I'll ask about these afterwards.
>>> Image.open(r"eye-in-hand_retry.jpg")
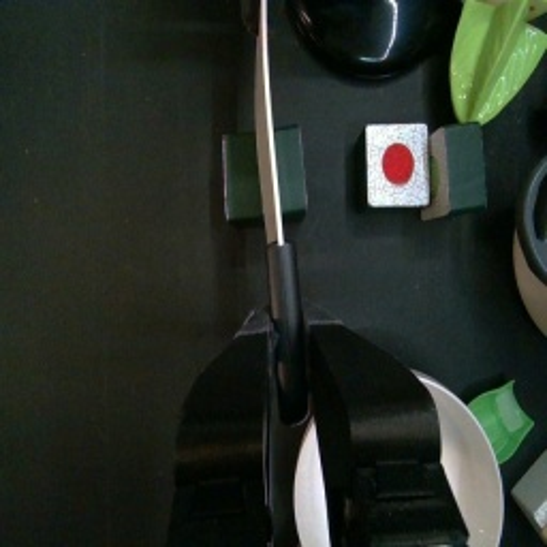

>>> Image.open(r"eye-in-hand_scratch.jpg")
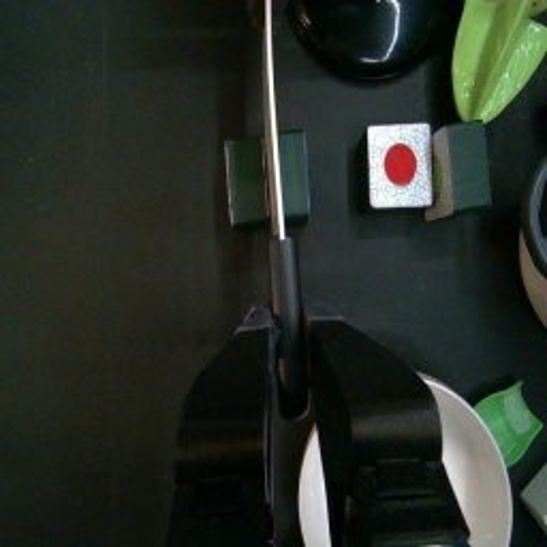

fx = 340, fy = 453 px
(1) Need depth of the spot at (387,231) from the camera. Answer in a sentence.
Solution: The depth is 23.6 cm.
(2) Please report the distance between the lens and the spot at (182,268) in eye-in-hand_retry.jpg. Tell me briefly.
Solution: Roughly 23.8 cm.
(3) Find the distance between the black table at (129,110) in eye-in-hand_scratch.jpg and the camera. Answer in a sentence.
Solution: That's 24.5 cm.
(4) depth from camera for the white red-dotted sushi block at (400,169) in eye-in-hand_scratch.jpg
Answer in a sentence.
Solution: The white red-dotted sushi block at (400,169) in eye-in-hand_scratch.jpg sits about 21.3 cm away.
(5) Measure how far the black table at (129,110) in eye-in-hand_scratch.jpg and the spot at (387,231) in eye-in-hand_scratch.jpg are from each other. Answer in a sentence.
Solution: I'd say 19.9 cm.
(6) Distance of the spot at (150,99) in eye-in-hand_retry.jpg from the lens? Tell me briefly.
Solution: Estimated at 24.1 cm.
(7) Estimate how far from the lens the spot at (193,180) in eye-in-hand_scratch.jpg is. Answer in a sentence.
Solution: The spot at (193,180) in eye-in-hand_scratch.jpg sits about 24.1 cm away.
